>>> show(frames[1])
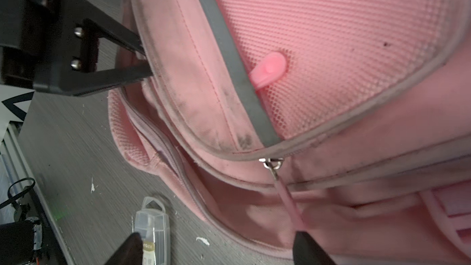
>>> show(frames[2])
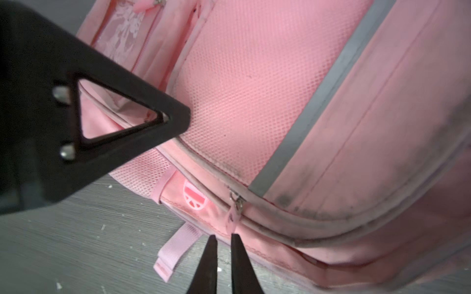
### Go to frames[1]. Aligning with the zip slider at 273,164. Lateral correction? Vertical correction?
right 31 mm / up 5 mm

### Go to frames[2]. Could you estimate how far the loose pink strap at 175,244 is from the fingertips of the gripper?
140 mm

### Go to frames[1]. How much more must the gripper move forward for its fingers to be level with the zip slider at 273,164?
42 mm

